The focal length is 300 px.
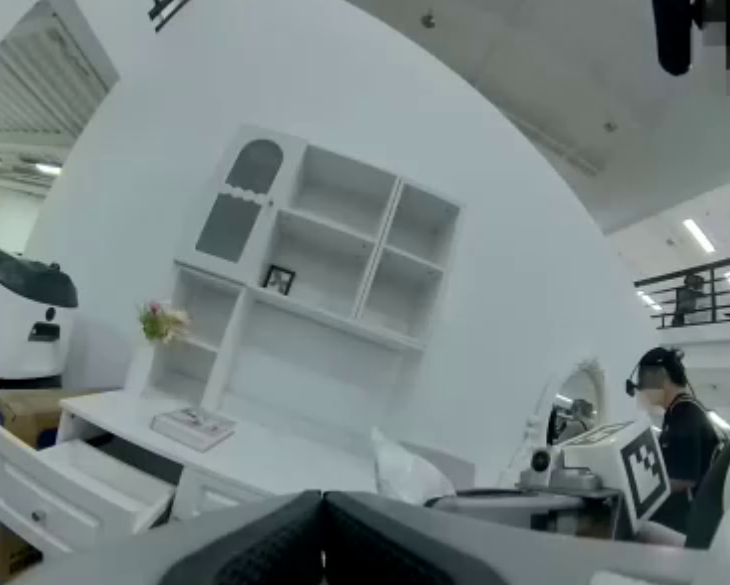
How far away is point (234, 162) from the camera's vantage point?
114.9 cm

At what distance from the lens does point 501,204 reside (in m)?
1.72

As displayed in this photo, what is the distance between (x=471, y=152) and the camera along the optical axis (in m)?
1.76

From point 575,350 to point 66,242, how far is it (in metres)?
2.95

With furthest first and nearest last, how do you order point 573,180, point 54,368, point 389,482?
point 573,180 > point 54,368 > point 389,482

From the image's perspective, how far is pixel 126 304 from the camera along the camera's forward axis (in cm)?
117.9

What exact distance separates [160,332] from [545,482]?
41.36 inches

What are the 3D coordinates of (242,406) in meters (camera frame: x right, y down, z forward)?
(-0.531, 0.488, 1.169)

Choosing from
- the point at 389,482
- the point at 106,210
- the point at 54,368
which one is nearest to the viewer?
the point at 389,482

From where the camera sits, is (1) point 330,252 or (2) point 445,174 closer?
(1) point 330,252

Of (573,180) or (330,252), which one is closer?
(330,252)

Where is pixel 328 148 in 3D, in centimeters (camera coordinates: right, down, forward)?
(-14.4, -61.5, 124.8)

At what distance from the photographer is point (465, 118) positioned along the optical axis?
182.6 centimetres

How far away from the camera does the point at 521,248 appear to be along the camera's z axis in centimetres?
168.3

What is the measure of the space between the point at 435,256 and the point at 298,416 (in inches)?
37.48

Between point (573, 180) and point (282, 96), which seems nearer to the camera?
point (282, 96)

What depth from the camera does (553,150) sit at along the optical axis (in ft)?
7.80

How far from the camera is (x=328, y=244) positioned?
53.66 inches

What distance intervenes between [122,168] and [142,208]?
32.7cm

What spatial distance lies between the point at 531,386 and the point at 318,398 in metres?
1.17

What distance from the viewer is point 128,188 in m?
1.31

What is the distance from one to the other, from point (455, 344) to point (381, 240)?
2.139 ft

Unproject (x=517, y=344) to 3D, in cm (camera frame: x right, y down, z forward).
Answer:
(82.9, 25.8, 155.2)
